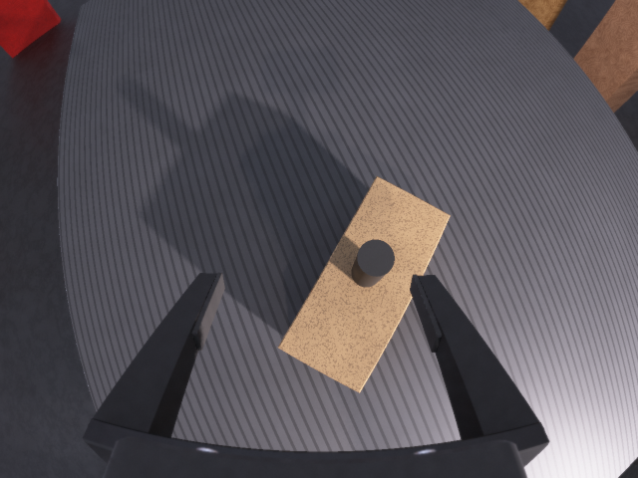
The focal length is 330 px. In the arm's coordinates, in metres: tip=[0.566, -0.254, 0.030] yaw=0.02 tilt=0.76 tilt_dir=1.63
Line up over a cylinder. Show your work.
Cylinder: pixel (372, 263)
Going straight down, the gripper lands at: (322, 300)
Gap right in the image ~ 0.024 m
Gap up in the image ~ 0.015 m
Image right, in the arm's axes = (cos(yaw), sin(yaw)) = (cos(0.02), sin(0.02)) = (1.000, 0.020)
Image up, in the arm's axes = (-sin(yaw), cos(yaw)) = (-0.020, 1.000)
Move = gap right * image right + gap up * image up = 0.024 * (1.000, 0.020) + 0.015 * (-0.020, 1.000) = (0.024, 0.015) m
New position = tip + move = (0.566, -0.254) + (0.024, 0.015) = (0.590, -0.239) m
Distance to move = sqrt(0.024**2 + 0.015**2) = 0.028 m
Lined up to begin with (within 0.02 m)? 0.028 >= 0.02, so no
